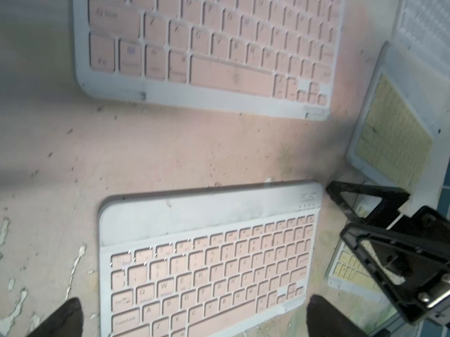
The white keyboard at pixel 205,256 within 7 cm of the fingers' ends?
nope
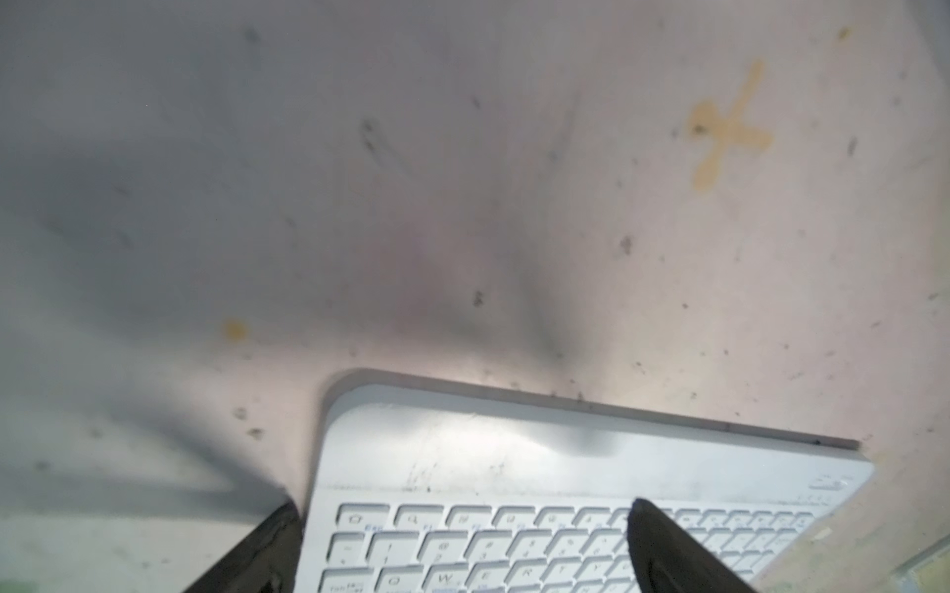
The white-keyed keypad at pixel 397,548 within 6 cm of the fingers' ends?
yep
